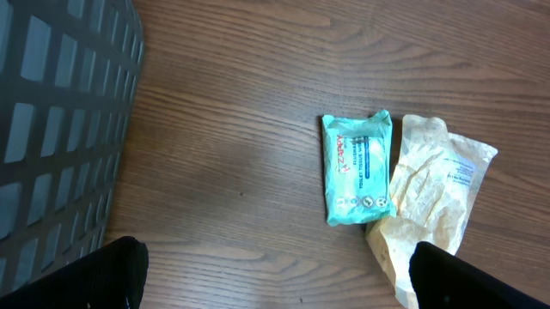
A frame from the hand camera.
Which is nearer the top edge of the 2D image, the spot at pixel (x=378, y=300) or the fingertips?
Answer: the fingertips
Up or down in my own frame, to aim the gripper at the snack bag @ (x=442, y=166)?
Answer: down
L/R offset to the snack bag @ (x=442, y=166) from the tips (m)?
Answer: right by 0.179 meters
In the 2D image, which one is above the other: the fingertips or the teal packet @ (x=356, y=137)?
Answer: the teal packet @ (x=356, y=137)
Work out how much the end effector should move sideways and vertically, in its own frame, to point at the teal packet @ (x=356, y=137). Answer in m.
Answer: right by 0.088 meters; down by 0.046 meters
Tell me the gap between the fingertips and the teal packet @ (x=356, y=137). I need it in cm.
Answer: around 23.7 centimeters
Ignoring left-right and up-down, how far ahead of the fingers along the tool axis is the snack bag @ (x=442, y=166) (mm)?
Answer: around 193 millimeters
